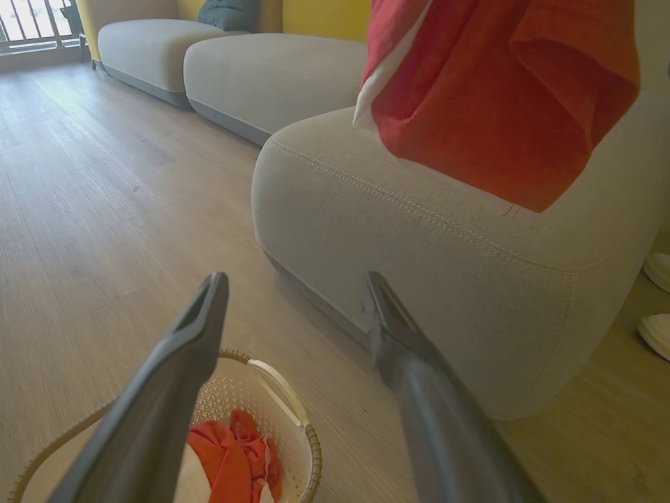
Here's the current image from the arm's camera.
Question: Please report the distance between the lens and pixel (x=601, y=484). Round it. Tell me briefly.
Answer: Roughly 0.5 metres from the viewpoint.

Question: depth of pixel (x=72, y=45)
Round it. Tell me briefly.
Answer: Somewhere near 2.4 metres.

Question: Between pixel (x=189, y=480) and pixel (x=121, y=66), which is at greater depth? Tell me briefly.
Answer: Farther: pixel (x=121, y=66)

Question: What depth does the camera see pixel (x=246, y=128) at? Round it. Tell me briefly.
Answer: The camera is 1.3 metres from pixel (x=246, y=128).

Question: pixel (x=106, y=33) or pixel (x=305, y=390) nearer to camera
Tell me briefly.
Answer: That would be pixel (x=305, y=390).

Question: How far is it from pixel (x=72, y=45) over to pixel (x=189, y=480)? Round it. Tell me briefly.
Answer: Just about 3.3 metres.

